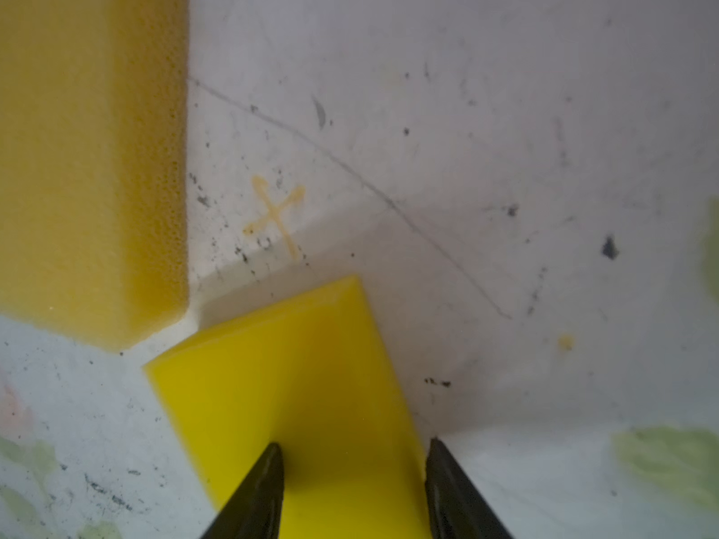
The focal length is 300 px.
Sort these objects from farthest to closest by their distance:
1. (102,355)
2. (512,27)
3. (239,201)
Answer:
(102,355) > (239,201) > (512,27)

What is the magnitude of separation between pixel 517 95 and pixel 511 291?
4.8cm

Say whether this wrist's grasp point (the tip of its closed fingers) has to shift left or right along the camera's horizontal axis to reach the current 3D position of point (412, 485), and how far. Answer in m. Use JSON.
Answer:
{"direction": "right", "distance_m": 0.017}

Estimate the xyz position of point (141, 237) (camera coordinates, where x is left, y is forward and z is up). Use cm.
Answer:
(6.6, 9.0, 0.9)

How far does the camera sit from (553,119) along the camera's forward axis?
78 millimetres

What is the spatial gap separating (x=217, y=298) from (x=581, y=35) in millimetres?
126

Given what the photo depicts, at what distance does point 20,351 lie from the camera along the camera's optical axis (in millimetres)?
144

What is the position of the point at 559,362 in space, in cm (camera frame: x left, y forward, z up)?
(-5.9, 8.9, -2.6)

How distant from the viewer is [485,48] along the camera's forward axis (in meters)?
0.078

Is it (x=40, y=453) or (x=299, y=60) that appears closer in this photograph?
(x=299, y=60)

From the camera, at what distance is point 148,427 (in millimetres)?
135

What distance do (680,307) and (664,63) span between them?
0.055 m

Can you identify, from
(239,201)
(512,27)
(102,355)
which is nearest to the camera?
(512,27)

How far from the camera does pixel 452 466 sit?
0.248ft

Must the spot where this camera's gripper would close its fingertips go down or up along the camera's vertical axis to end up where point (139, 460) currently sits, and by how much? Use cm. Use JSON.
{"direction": "down", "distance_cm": 3.2}

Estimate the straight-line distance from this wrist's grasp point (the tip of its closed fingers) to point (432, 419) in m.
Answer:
0.030

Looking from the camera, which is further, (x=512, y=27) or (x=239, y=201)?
(x=239, y=201)

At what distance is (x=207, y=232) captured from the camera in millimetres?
106

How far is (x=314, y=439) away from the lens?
0.082 m

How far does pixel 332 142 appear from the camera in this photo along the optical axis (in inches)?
3.56

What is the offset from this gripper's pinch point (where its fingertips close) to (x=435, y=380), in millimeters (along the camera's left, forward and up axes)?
(-28, 7, 21)

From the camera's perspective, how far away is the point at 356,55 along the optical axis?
0.277 ft

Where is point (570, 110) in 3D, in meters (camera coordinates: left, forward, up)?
(-0.051, 0.076, 0.036)

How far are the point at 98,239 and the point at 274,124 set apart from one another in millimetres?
60

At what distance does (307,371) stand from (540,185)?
0.251 feet
